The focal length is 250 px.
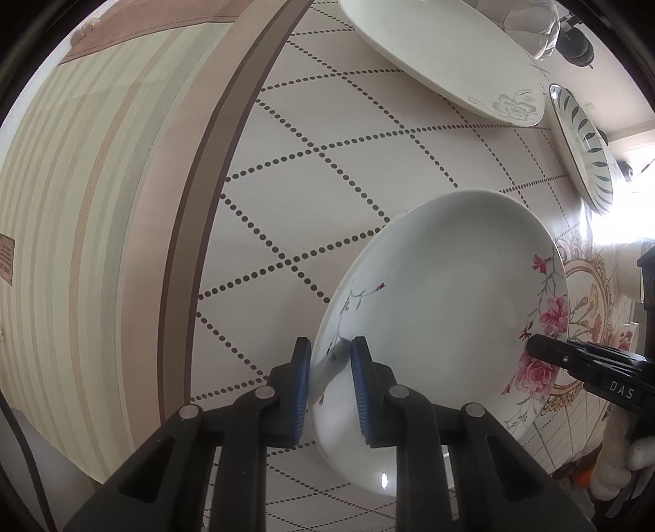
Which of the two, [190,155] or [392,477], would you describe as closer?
[392,477]

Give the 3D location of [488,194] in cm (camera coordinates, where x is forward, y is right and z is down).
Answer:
(12.3, 9.6, -5.1)

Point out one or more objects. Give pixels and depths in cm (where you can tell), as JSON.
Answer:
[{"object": "counter", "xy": [311, 172], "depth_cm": 14.8}, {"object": "leaf-rimmed plate", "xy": [582, 143]}, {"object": "tablecloth", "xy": [328, 184], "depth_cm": 15.0}, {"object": "plain plate", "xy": [441, 50]}, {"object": "flowered bowl", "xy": [441, 310], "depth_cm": 15.8}]

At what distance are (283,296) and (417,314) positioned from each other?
0.09m

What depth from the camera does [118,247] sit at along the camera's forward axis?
0.430 ft

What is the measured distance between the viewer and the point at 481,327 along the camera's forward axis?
16.4cm

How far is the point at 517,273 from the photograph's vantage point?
6.10 inches

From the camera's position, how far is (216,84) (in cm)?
13.5

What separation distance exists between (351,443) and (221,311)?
0.365ft

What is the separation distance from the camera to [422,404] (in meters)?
0.07

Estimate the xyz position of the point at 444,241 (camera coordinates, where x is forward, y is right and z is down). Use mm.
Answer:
(143, 72, -23)

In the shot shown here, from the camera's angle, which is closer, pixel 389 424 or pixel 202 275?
pixel 389 424

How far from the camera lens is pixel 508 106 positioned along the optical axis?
166 millimetres

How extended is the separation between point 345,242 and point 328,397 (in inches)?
3.58

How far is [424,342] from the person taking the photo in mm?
158

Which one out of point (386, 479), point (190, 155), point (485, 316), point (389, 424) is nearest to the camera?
point (389, 424)

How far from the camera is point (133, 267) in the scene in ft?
0.44

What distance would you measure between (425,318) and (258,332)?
10.7cm
